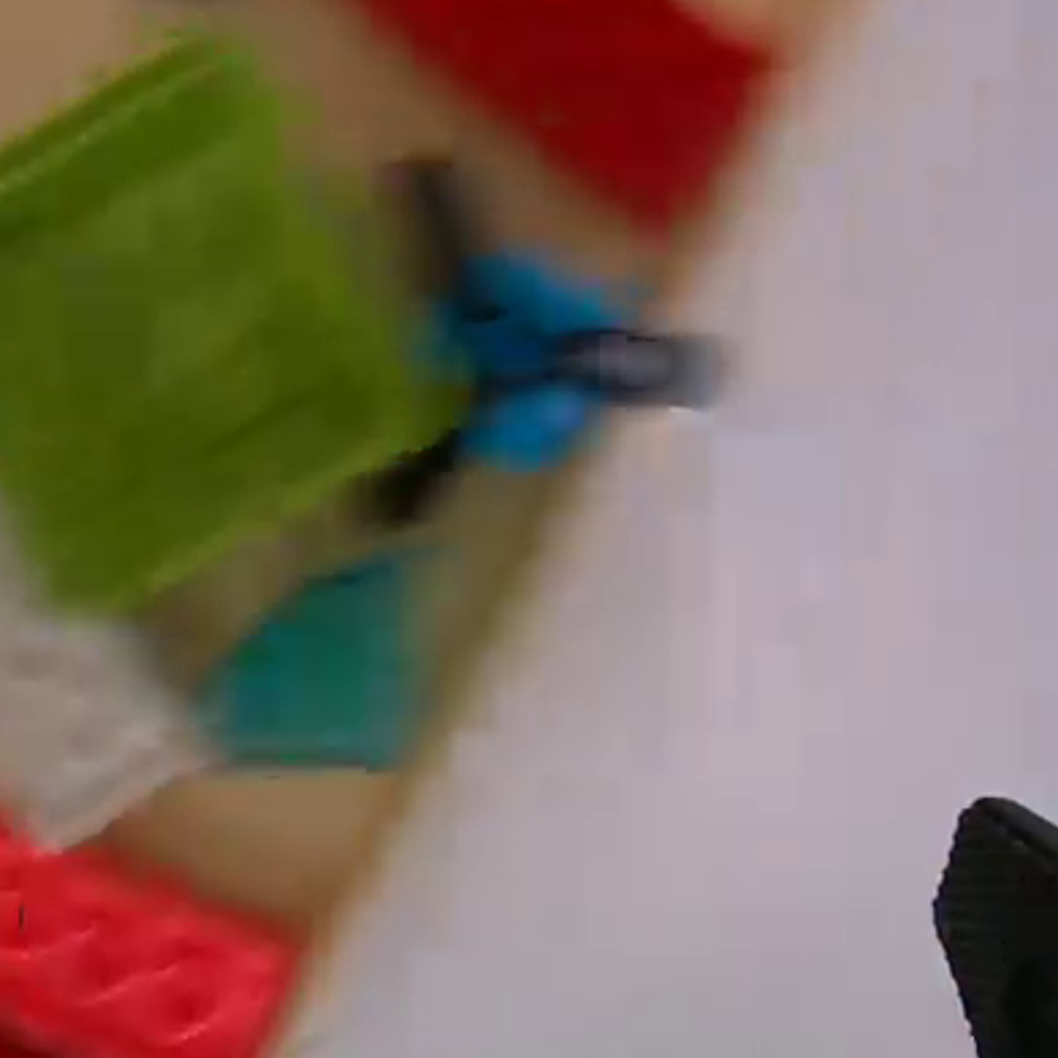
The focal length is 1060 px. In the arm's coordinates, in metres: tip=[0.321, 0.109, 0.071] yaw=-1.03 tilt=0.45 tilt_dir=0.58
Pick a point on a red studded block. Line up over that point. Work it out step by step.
Red studded block: at (115, 958)
Going straight down, the gripper lands at: (447, 668)
Gap right in the image ≈ -0.059 m
Gap up in the image ≈ -0.050 m
Image right, in the arm's axes = (cos(yaw), sin(yaw)) = (cos(-1.03), sin(-1.03)) = (0.515, -0.857)
Image up, in the arm's axes = (-sin(yaw), cos(yaw)) = (0.857, 0.515)
Move = gap right × image right + gap up × image up = -0.059 × (0.515, -0.857) + (-0.050) × (0.857, 0.515) = (-0.073, 0.025) m
Target = tip + move = (0.321, 0.109) + (-0.073, 0.025) = (0.248, 0.134) m
Distance to move = √((-0.073)² + 0.025²) = 0.077 m
Lined up to begin with (within 0.02 m)? 0.077 ≥ 0.02, so no
